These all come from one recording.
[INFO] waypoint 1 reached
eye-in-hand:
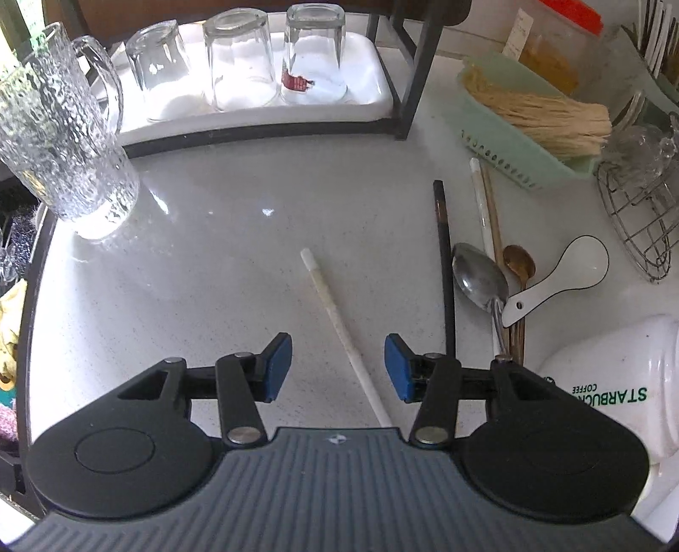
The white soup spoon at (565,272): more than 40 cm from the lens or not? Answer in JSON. {"value": false}
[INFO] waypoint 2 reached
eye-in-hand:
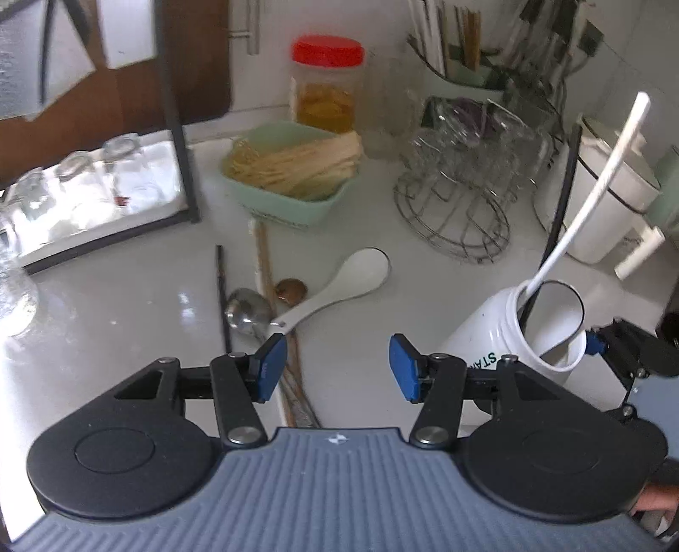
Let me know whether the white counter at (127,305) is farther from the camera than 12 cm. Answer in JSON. {"value": true}
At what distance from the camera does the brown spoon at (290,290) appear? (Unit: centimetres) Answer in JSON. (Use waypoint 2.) {"value_cm": 30.1}
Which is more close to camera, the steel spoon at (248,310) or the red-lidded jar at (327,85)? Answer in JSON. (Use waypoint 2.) {"value": "steel spoon"}
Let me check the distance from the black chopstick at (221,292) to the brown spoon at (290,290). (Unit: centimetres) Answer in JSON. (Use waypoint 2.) {"value_cm": 6.6}
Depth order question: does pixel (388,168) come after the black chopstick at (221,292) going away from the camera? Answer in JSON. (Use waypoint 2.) {"value": true}
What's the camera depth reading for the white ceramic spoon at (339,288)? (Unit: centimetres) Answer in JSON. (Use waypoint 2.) {"value_cm": 30.9}
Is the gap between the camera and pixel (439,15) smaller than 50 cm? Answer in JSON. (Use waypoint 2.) {"value": true}
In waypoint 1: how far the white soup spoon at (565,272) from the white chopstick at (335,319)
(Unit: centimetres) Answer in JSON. {"value_cm": 18.8}
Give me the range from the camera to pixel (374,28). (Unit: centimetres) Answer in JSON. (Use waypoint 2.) {"value_cm": 36.6}
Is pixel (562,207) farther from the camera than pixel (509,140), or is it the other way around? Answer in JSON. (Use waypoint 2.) {"value": "pixel (509,140)"}
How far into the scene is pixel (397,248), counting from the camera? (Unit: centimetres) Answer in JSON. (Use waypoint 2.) {"value_cm": 35.6}
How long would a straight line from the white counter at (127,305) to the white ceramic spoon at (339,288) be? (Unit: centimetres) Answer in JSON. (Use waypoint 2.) {"value_cm": 21.5}
